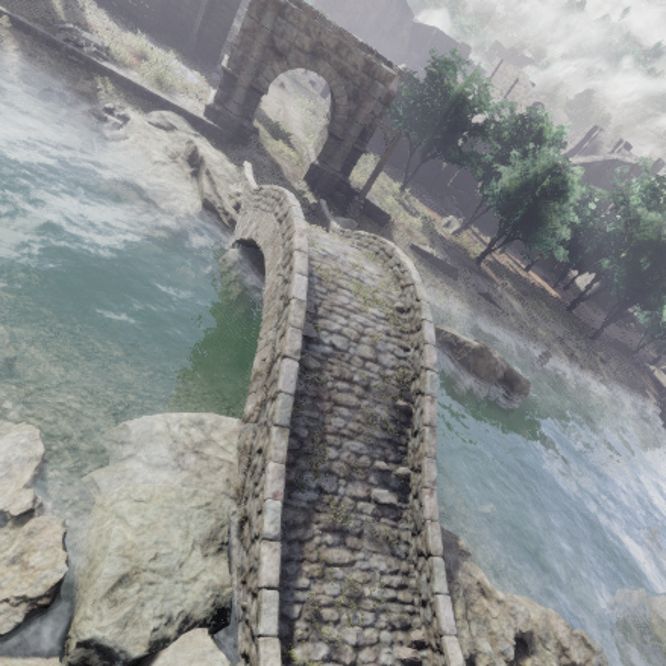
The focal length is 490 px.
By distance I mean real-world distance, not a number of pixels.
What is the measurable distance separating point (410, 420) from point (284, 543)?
14.6 ft

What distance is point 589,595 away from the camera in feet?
57.9

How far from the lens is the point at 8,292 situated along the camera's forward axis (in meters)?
12.3

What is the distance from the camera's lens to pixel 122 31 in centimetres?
2583

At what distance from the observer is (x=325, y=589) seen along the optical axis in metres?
8.64

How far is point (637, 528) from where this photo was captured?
78.5ft

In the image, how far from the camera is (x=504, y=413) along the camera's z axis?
24121mm

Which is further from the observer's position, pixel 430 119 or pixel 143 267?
pixel 430 119

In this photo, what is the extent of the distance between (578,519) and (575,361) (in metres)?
16.9

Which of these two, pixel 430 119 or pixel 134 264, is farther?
pixel 430 119

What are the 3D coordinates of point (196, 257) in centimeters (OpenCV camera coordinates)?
(-505, -271, 1803)

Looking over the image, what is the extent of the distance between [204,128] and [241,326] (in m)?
11.7

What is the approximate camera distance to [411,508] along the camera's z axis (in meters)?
10.6

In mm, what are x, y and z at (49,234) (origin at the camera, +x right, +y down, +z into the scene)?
(-8741, -2967, 14973)

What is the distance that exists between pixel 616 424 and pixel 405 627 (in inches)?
1173

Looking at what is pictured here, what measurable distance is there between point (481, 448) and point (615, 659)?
807cm

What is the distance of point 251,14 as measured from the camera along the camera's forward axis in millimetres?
22122

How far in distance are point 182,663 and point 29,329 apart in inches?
347

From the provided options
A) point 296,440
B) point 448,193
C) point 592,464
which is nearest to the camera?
point 296,440

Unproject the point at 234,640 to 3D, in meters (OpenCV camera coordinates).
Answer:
(-1.67, 5.22, 7.71)

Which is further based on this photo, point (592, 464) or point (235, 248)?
point (592, 464)

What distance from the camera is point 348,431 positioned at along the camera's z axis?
35.1 feet

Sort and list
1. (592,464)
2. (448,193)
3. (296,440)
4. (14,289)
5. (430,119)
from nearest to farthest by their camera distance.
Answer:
(296,440), (14,289), (592,464), (430,119), (448,193)
